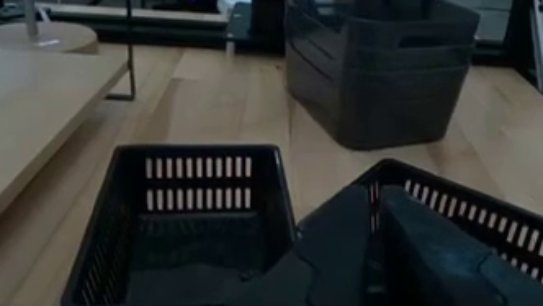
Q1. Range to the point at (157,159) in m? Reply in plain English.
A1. Somewhere near 0.384 meters.

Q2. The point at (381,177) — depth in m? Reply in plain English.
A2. Estimated at 0.374 meters.

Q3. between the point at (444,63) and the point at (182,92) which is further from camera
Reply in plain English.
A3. Probably the point at (182,92).

